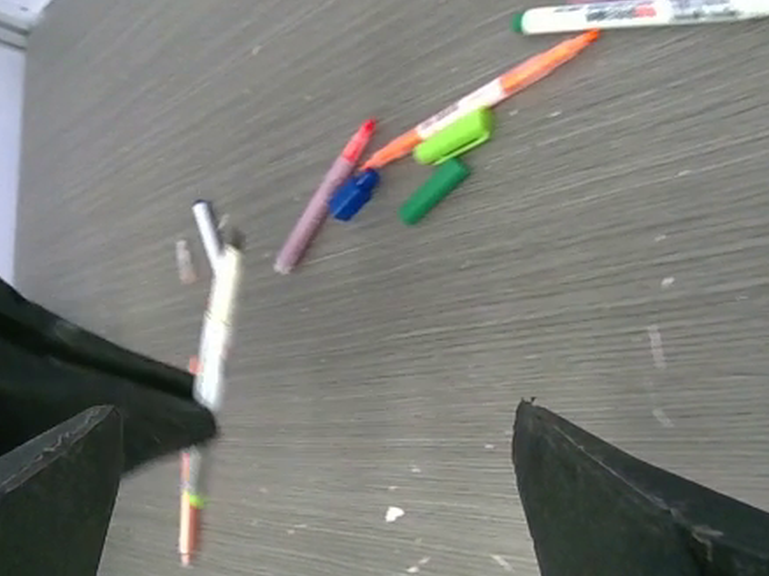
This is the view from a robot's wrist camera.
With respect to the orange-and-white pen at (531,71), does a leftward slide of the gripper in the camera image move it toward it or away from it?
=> Away from it
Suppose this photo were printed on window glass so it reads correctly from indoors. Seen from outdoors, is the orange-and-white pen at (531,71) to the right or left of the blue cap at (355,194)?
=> Left
